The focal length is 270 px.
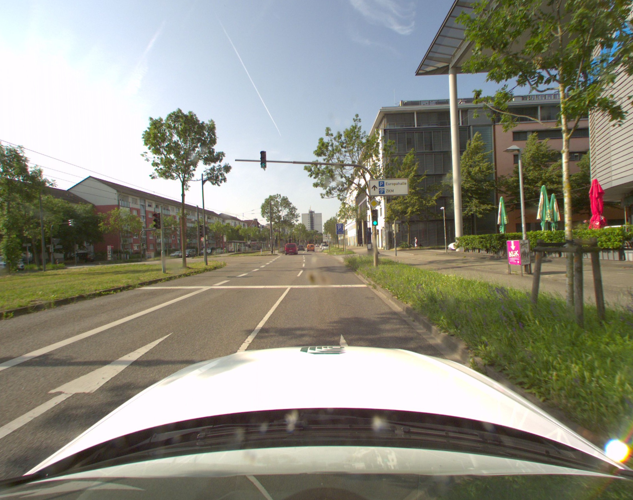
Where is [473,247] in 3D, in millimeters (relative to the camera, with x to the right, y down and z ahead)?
(12016, -213, 20452)

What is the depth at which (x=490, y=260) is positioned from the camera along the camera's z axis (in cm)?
1497

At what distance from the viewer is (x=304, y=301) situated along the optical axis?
7.33 m

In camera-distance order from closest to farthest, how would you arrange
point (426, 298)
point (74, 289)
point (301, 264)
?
point (426, 298), point (74, 289), point (301, 264)

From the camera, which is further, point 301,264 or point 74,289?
point 301,264

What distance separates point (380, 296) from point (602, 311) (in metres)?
4.79

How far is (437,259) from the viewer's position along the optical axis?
59.1 feet

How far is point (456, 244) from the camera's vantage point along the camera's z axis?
2289 centimetres

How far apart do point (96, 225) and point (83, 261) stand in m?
7.13

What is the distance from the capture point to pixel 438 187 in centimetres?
3610

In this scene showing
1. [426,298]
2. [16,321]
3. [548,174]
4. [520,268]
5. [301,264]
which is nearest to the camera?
[426,298]

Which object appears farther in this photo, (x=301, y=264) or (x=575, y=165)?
(x=575, y=165)

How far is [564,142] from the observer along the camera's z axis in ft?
11.7

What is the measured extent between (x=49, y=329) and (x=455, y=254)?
917 inches

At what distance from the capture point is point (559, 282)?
772 centimetres

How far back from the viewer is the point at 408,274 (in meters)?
9.45

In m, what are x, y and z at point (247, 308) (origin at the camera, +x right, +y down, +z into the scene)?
(-1.67, 1.41, 6.66)

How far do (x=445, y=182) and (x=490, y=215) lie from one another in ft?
30.1

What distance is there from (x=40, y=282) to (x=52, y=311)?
923 centimetres

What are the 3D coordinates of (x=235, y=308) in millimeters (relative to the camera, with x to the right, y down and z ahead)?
(-1998, 1423, 6760)

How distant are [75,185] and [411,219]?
67665 millimetres

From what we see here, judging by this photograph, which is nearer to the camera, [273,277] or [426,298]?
[426,298]

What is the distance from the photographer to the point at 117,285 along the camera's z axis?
34.1 ft
